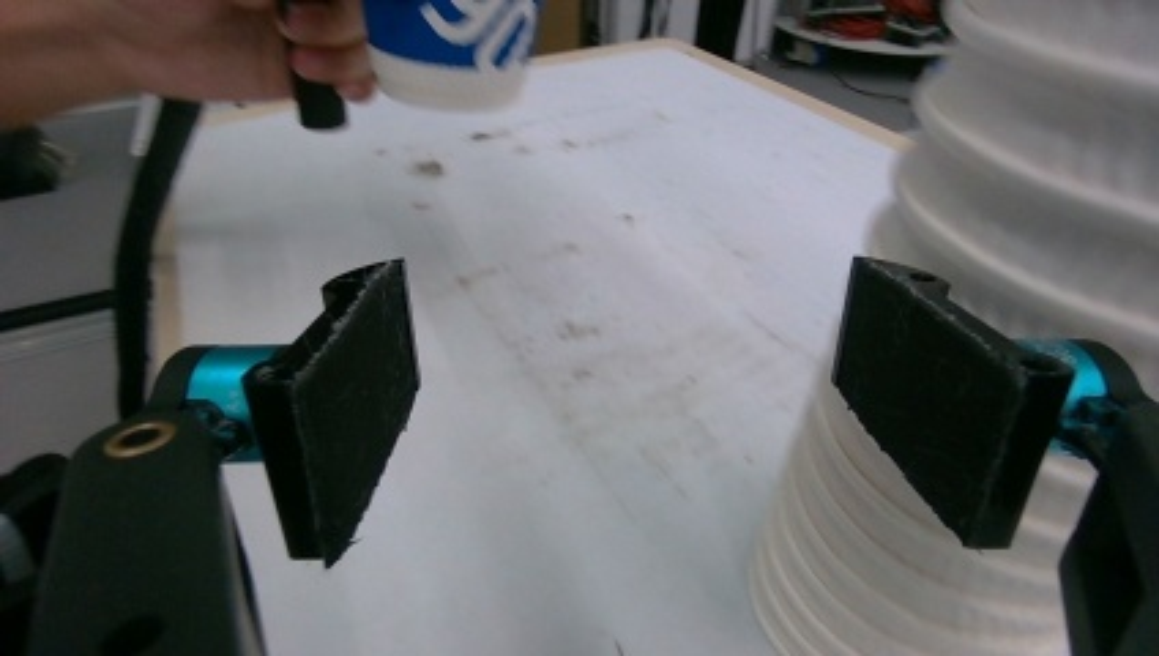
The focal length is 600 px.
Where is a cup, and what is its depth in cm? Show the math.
Location: (449, 45)
Endpoints: (373, 54), (528, 54)
Span in the image = 528 - 373 = 155 px
Real span ≈ 5.6 cm
Depth = focal length · real span / span in the image = 600 · 5.6 / 155 = 21.7 cm
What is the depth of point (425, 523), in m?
0.220
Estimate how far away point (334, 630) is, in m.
0.191
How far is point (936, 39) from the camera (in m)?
2.530
